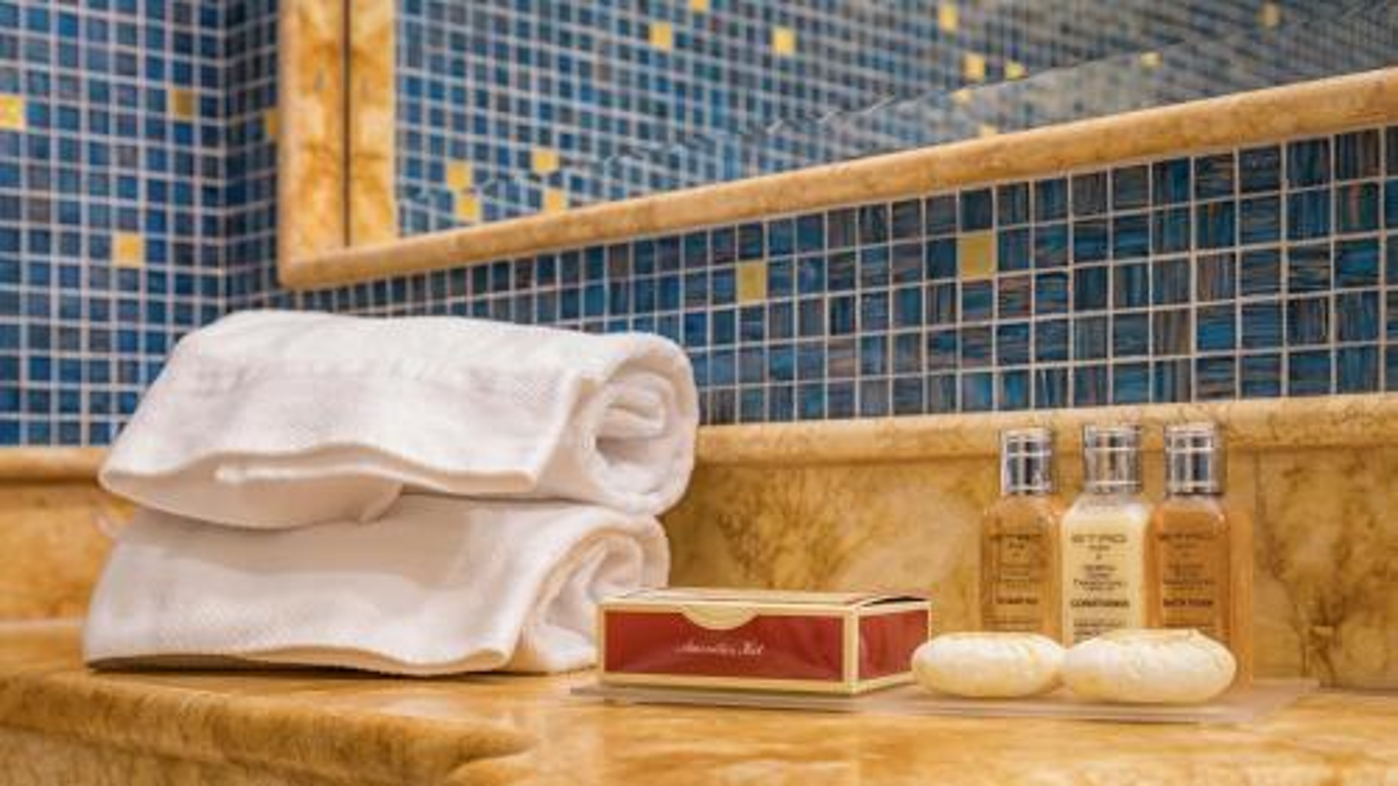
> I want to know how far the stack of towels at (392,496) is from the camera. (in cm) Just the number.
152.0
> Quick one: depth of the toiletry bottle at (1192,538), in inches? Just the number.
53.1
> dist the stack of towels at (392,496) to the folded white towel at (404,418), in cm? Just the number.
4.5
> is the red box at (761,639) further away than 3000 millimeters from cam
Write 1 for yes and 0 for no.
0
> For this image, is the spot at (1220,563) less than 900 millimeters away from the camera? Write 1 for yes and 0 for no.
0
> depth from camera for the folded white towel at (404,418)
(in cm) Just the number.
149.7
